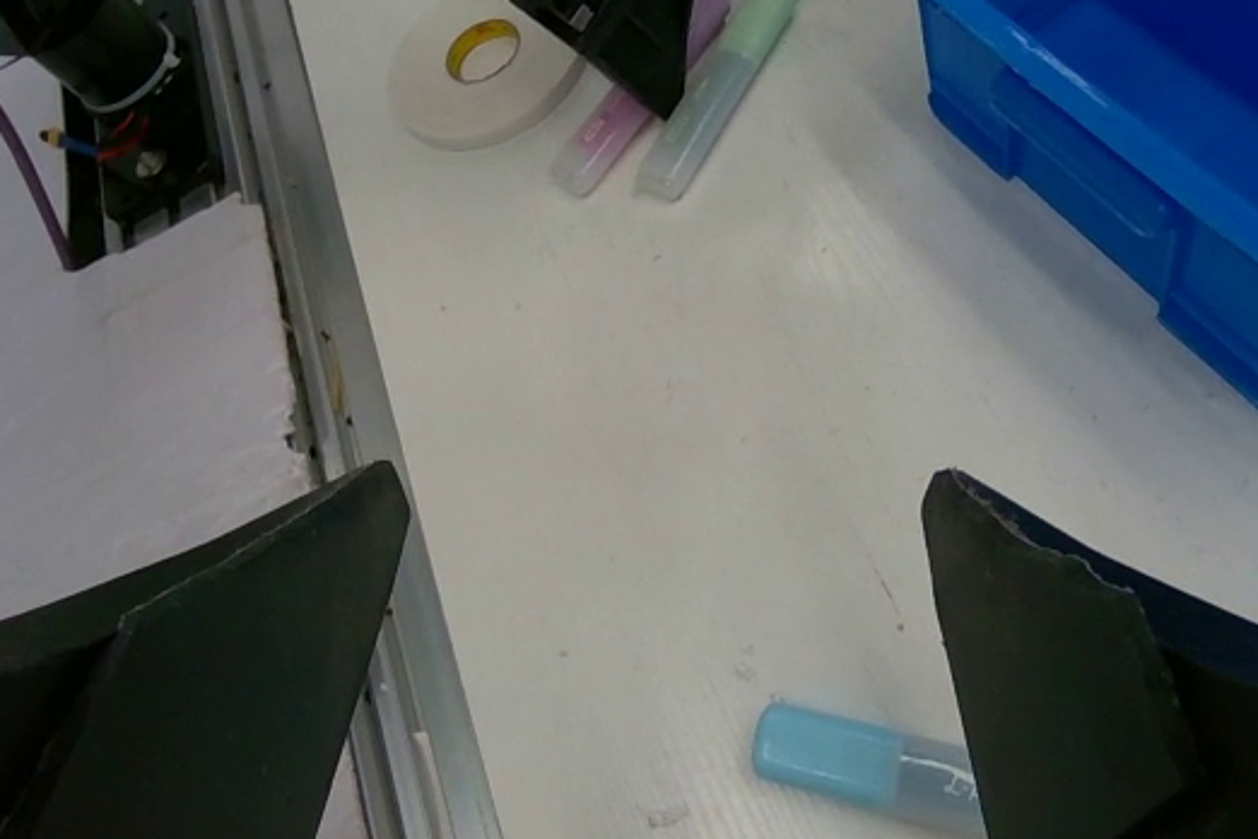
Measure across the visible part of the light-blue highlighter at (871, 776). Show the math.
Real size ≈ 2.3 cm
Opposite edges: (863, 805), (886, 729)
Apparent size = √((886 - 863)² + (805 - 729)²) = 79 px
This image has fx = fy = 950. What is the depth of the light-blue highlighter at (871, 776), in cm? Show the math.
Distance from the camera = focal length × real size / apparent size = 950 × 2.3 / 79 = 27.7 cm
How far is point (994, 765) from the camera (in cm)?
11.7
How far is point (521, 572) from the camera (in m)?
0.362
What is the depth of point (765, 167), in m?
0.411
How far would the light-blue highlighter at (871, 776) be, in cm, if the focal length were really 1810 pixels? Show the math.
Distance from the camera = focal length × real size / apparent size = 1810 × 2.3 / 79 = 52.7 cm
